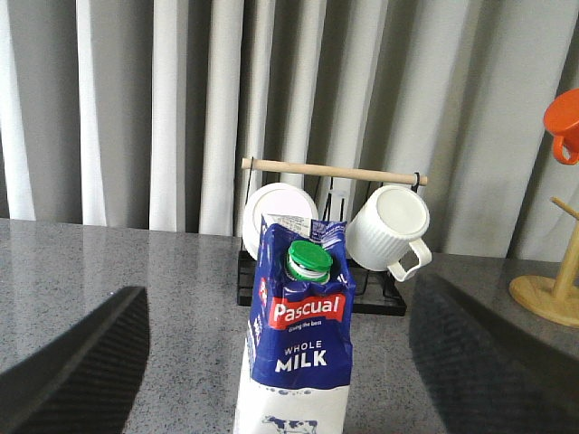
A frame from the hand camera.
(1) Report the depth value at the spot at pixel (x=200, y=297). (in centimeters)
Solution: 56.6 centimeters.
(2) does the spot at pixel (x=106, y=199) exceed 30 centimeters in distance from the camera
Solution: Yep.
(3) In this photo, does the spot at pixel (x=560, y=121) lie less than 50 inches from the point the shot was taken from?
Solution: Yep.
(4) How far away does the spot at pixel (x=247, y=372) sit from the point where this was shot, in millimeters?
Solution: 309 millimeters.
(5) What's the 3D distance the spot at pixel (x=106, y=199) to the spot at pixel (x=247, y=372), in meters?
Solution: 0.490 meters.
